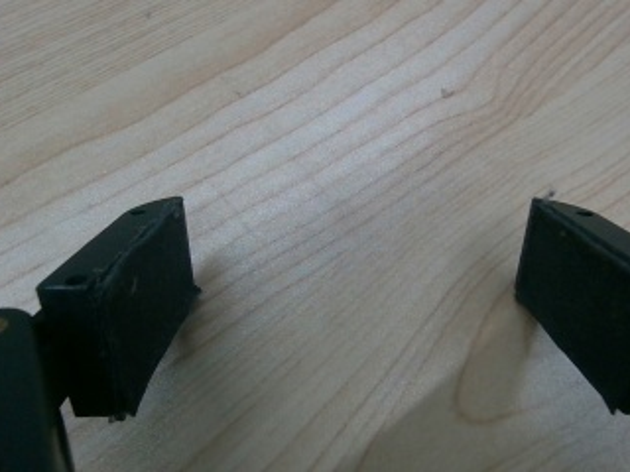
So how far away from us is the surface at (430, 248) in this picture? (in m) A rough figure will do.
0.11
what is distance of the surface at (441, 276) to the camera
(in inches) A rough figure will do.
4
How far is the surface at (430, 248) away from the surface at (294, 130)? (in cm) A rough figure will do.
5
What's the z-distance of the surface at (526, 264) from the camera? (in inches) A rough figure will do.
4
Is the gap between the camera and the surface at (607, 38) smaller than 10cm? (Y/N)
N
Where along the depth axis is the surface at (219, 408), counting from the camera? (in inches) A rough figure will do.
4
